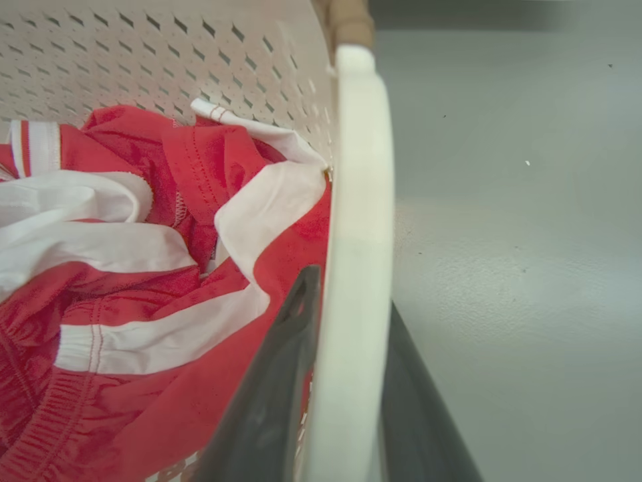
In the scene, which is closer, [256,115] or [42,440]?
[42,440]

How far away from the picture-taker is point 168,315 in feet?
0.529

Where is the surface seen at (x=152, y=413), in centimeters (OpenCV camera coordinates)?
(-7.0, 7.1, 13.6)

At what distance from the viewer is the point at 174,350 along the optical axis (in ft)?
0.511

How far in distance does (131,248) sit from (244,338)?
0.078 m

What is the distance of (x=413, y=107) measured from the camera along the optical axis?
21.4 centimetres

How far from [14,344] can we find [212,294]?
0.085 meters

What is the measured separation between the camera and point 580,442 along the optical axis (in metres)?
0.157

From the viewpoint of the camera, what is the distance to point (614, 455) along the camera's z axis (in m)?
0.152

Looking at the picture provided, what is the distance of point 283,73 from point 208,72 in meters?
0.047

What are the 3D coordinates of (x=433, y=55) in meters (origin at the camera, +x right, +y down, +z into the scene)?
(0.074, -0.122, 0.219)

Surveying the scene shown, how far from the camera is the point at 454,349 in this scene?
0.181 m

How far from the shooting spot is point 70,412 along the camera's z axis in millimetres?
141

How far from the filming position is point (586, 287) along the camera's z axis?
0.173m

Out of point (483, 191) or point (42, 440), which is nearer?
point (42, 440)

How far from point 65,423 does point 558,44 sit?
0.339 metres

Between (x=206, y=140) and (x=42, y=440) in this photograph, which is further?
(x=206, y=140)

